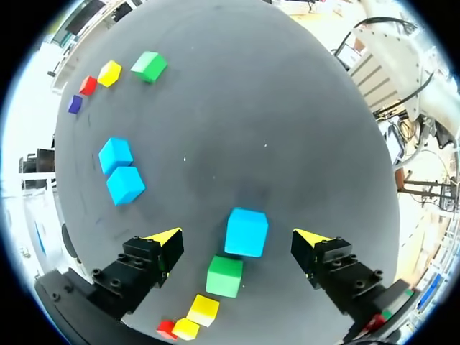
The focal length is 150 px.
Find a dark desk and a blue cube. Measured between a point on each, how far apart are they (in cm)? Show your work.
Dark desk: at (287, 108), depth: about 13.0 cm
Blue cube: at (246, 231), depth: about 10.6 cm
Difference in the image plane: about 11.4 cm
Depth difference = 13.0 - 10.6 = 2.4 cm
Distance = sqrt(difference in the image plane^2 + depth difference^2) = sqrt(11.4^2 + 2.4^2) = 11.6 cm
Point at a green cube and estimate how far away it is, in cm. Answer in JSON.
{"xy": [225, 275], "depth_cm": 11.0}
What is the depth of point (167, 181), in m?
0.144
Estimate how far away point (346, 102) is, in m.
0.122
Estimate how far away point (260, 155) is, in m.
0.134
